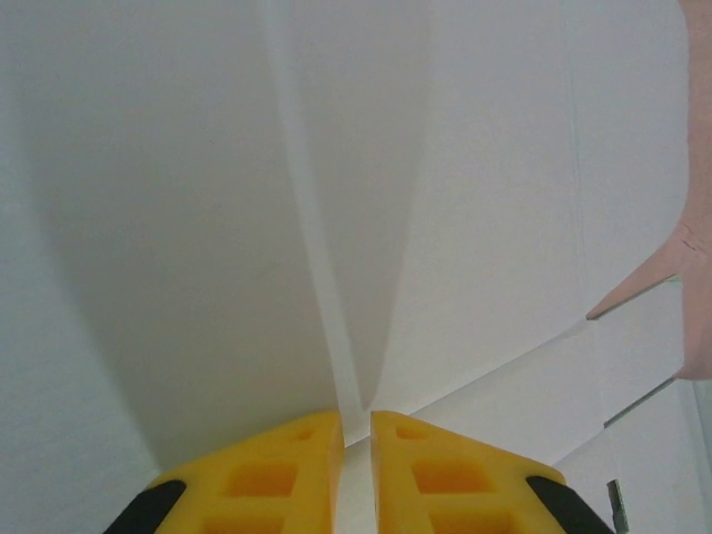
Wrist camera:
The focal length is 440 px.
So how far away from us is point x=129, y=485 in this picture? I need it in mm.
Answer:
Approx. 77 mm
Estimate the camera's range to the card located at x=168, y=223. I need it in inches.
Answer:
Approx. 2.9 in
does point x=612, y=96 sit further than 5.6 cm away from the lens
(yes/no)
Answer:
Yes
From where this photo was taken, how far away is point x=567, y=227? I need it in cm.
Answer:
Approx. 11.9 cm
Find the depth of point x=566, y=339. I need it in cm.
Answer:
Approx. 12.5 cm
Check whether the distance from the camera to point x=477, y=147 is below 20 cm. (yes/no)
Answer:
Yes
